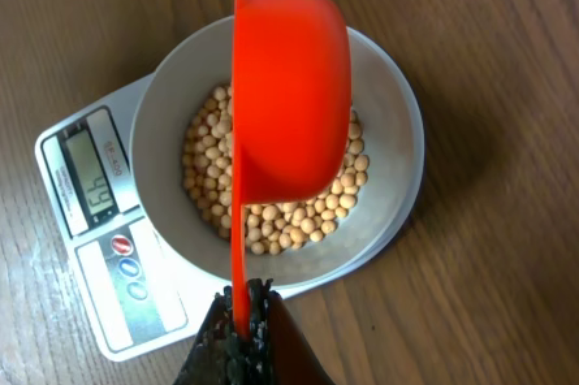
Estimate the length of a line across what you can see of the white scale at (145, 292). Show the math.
True size ≈ 15.0 cm
Edges: (86, 108), (172, 341)
Size in pixels = √((172 − 86)² + (341 − 108)²) = 248 px
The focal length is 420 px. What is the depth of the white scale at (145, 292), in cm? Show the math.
Depth = focal length × true size / size in pixels = 420 × 15.0 / 248 = 25.4 cm
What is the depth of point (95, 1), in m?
0.29
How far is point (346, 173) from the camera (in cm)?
20.6
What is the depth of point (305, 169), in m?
0.10
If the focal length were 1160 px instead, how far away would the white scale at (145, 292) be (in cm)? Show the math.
Depth = focal length × true size / size in pixels = 1160 × 15.0 / 248 = 70.2 cm
